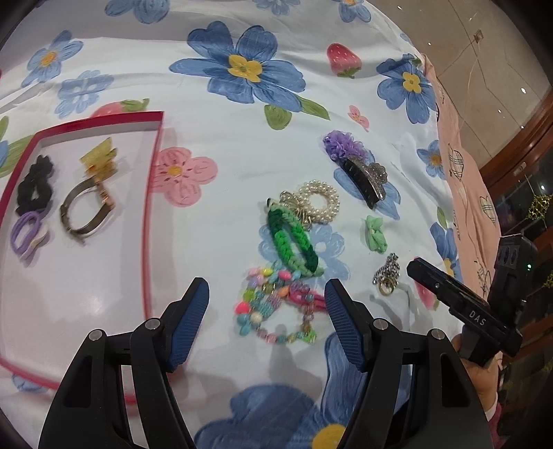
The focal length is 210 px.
Compute the depth of the spot at [344, 194] in camera coordinates. In cm, please.
28.3 centimeters

dist the spot at [293, 169] to the red-rimmed tray at [134, 194], in cm?
19.5 centimeters

How far into the scene is the spot at [290, 252], counting from the camera, in cm?
20.5 centimeters

How far away from the viewer does the red-rimmed tray at [134, 194] sit, in cm?
18.0 centimeters

Give the depth of the spot at [105, 217] relative to the camera. In cm, please.
15.3 centimeters

